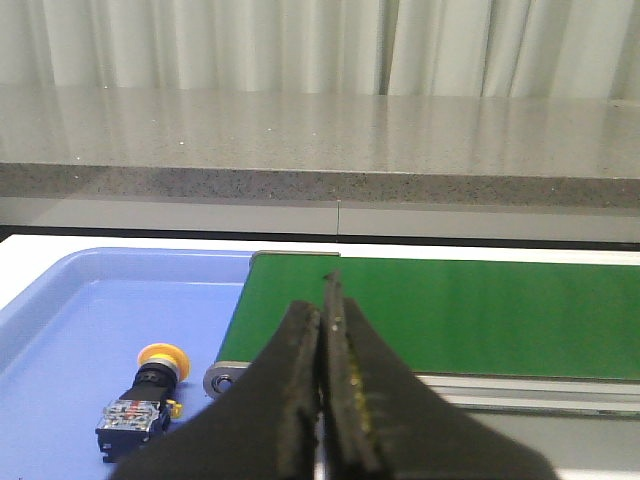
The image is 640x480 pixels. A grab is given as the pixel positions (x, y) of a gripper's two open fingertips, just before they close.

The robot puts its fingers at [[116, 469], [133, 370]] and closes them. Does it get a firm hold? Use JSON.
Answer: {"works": true}

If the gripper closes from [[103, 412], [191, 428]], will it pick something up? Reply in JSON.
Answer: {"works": true}

